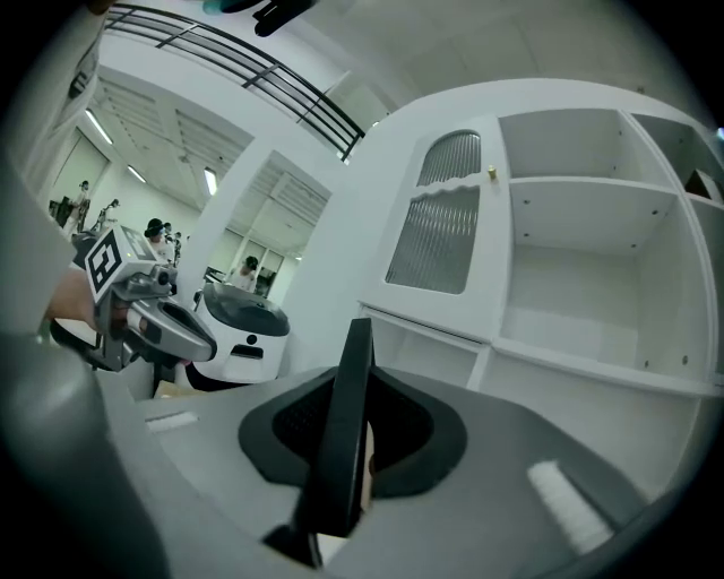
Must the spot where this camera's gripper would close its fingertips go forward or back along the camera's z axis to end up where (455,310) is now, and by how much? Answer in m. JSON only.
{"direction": "forward", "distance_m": 0.153}

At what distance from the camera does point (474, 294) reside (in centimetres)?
24.5

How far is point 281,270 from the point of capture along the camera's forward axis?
220.27 inches

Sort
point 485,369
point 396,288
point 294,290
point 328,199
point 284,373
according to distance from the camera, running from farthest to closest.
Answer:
point 328,199, point 294,290, point 284,373, point 396,288, point 485,369

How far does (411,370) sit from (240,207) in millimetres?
4352

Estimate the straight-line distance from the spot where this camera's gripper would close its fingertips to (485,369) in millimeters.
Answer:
242

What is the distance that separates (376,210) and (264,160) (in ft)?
4.21

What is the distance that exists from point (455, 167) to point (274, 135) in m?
1.88

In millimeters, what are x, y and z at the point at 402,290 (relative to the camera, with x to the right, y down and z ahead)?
(89, 10, 353)

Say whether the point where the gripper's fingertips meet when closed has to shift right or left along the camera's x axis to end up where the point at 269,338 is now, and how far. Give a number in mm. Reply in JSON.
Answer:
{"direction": "left", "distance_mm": 485}

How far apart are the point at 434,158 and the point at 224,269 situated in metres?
6.32

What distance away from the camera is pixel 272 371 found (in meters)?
0.88

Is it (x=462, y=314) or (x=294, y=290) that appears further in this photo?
(x=294, y=290)

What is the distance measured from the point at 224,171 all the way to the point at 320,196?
6.486 feet

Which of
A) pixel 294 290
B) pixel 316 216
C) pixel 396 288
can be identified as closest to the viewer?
pixel 396 288

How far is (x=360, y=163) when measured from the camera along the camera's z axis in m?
1.66

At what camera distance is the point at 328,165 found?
5.590 ft

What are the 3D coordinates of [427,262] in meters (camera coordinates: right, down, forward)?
(0.138, -0.046, 0.336)

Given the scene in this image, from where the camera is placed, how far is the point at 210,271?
14.680ft

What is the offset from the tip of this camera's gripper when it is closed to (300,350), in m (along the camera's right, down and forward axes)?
(-0.393, 0.382, 0.971)

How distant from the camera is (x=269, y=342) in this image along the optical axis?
2.797ft

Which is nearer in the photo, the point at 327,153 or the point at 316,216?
the point at 327,153

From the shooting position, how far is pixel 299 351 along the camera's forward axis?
1082mm

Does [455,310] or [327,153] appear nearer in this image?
[455,310]

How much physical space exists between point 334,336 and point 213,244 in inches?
53.12

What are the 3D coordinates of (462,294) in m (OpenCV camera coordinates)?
(0.171, 0.015, 0.261)

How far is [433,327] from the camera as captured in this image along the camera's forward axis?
28.6 cm
